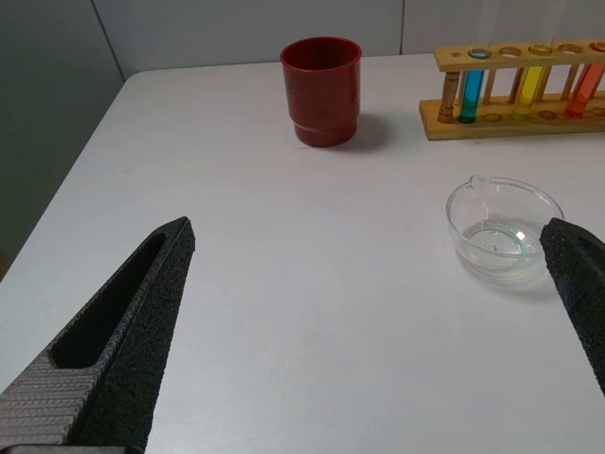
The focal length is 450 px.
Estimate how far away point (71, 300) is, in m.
0.363
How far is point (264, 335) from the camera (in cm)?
33.1
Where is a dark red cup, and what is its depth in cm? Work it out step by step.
Position in the image: (321, 59)
Edge pixels: (320, 37), (320, 146)
Apparent size = 146 - 37 = 109 px
Physical size ≈ 11.5 cm
Depth = focal length × physical size / apparent size = 450 × 11.5 / 109 = 47.5 cm
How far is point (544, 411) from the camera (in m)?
0.281
